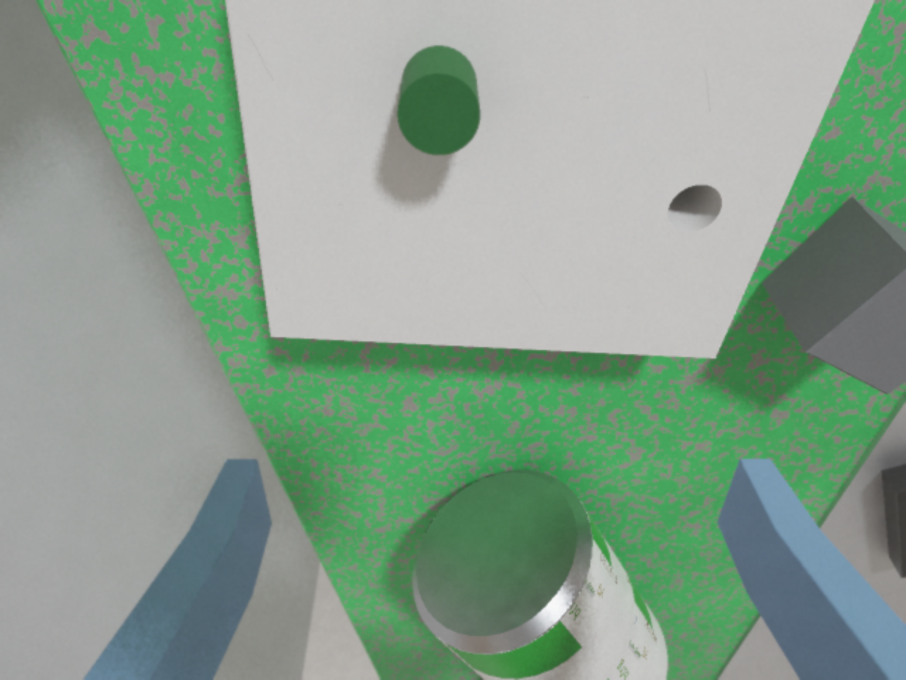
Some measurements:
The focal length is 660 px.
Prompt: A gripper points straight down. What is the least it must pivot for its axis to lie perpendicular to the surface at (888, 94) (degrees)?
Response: 0°

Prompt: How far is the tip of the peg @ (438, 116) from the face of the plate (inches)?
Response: 0.7 inches

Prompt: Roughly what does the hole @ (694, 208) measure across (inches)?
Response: 0.5 inches

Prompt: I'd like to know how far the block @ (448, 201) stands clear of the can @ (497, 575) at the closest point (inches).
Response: 3.0 inches

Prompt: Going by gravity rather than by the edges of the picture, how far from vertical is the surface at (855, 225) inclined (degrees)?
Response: 0°

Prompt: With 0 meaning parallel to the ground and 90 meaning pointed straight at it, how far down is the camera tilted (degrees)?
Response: 50°

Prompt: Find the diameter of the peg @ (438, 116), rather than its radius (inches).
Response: 0.6 inches

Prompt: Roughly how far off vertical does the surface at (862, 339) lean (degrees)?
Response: 90°

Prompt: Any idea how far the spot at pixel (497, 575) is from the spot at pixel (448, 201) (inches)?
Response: 5.6 inches

